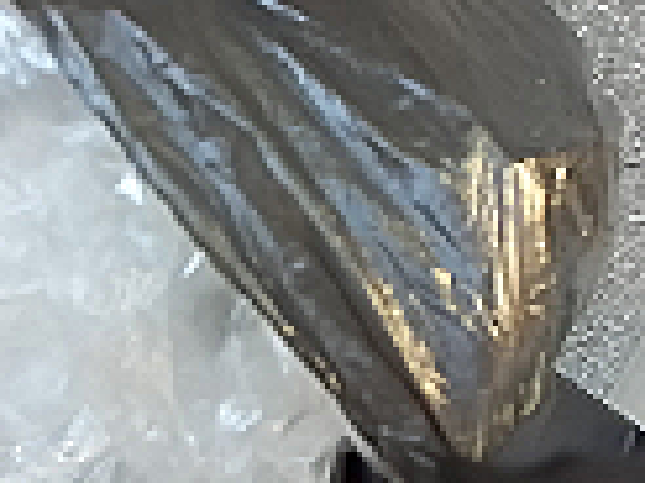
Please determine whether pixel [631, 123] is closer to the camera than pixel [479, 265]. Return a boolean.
false
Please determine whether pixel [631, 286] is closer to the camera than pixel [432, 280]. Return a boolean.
false
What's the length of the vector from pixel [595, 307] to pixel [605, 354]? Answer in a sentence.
It's about 106 mm.
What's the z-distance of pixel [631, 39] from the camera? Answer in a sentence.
It's 982 mm away.
